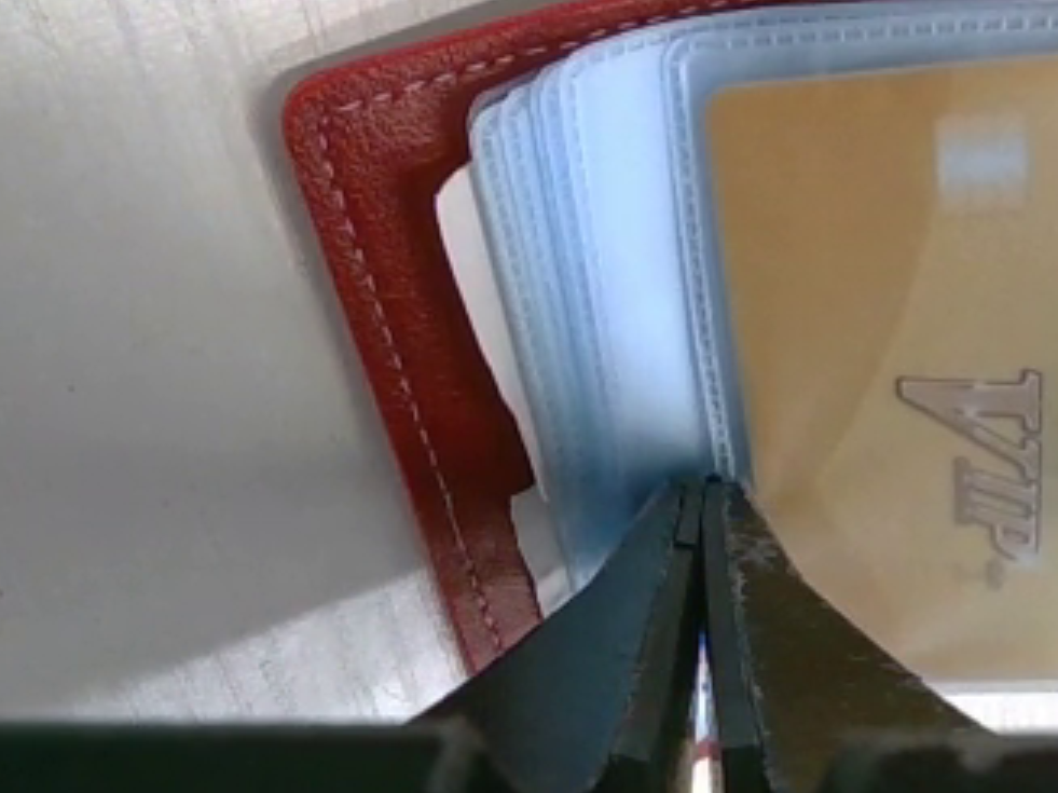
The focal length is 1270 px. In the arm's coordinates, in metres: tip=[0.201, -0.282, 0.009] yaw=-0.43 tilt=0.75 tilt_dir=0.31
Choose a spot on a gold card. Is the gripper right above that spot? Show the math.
Gold card: at (991, 373)
Where the gripper would land: (678, 495)
Error right in the picture ≈ 0.021 m
Error up in the picture ≈ 0.022 m
Picture right, in the arm's axes = (cos(yaw), sin(yaw)) = (cos(-0.43), sin(-0.43)) = (0.909, -0.417)
Picture up, in the arm's axes = (-sin(yaw), cos(yaw)) = (0.417, 0.909)
Move = error right · picture right + error up · picture up = 0.021 · (0.909, -0.417) + 0.022 · (0.417, 0.909) = (0.028, 0.011) m
Target = tip + move = (0.201, -0.282) + (0.028, 0.011) = (0.229, -0.271) m
Length of the move = √(0.028² + 0.011²) = 0.030 m
Lined up (within 0.02 m)? 0.030 ≥ 0.02, so no
